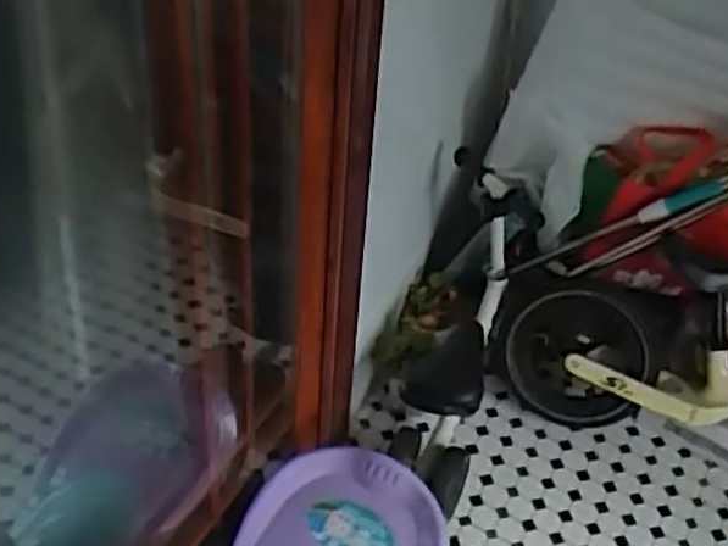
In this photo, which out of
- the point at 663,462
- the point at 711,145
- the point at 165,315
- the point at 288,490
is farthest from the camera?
the point at 165,315

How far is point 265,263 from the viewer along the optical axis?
6.417 ft

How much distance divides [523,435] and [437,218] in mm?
457

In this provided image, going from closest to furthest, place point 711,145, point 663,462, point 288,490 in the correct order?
1. point 288,490
2. point 711,145
3. point 663,462

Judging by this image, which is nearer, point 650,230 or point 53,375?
point 650,230

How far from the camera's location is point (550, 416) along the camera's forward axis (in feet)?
5.993

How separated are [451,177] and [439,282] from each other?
20.5 cm

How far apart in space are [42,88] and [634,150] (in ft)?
3.332

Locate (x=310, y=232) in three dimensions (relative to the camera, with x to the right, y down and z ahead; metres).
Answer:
(-0.080, -0.061, 1.408)

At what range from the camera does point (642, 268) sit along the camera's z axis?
5.662 feet

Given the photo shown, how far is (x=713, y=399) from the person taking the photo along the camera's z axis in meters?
1.646

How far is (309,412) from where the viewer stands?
1594 millimetres

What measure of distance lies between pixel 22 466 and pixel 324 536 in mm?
693

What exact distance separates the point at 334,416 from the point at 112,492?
42.1 centimetres

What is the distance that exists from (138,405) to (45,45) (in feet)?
1.996

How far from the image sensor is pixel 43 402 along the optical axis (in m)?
1.823

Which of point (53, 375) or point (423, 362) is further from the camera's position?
point (53, 375)

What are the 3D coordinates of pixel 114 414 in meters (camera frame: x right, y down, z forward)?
(-0.435, 0.247, 1.631)

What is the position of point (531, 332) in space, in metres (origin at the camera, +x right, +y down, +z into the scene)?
(0.322, 0.114, 1.820)

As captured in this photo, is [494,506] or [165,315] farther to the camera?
[165,315]

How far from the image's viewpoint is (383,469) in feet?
4.704

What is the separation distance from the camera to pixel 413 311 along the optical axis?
186.8cm

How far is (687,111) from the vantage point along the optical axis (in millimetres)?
1580
